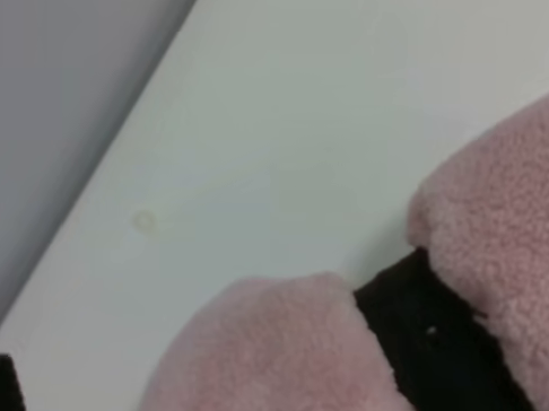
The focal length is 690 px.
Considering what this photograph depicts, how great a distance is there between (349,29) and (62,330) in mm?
158

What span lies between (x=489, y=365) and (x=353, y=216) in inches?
3.23

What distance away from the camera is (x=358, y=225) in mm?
230

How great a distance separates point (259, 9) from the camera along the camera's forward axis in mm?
272

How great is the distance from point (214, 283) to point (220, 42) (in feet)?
0.320

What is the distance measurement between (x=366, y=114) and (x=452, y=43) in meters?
0.038

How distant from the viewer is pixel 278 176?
247 mm

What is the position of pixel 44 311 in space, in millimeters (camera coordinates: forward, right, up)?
(274, -91, -42)

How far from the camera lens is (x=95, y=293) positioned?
267 mm

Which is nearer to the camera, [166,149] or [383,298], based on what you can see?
[383,298]

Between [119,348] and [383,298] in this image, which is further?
[119,348]

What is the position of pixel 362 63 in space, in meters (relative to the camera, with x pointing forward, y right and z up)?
(0.247, 0.032, 0.051)

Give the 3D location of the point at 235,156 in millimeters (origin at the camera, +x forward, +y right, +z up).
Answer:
(255, -15, 18)

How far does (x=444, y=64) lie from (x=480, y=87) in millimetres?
15

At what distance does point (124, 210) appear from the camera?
270mm

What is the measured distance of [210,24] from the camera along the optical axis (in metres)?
0.279

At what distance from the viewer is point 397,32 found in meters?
0.245

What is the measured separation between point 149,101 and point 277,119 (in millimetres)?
58

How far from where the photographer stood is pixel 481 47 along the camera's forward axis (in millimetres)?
232

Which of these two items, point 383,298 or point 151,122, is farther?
point 151,122

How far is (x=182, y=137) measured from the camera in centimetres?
26.6
